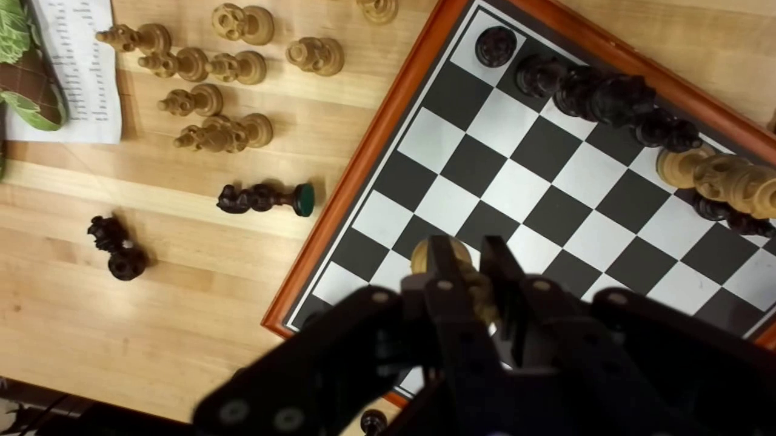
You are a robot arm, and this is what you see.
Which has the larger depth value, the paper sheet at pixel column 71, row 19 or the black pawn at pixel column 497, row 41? The more distant is the paper sheet.
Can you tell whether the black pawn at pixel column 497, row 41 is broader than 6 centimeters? no
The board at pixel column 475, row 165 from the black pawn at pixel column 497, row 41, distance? Straight line: 9.2 centimeters.
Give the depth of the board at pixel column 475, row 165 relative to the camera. About 35.4 centimeters.
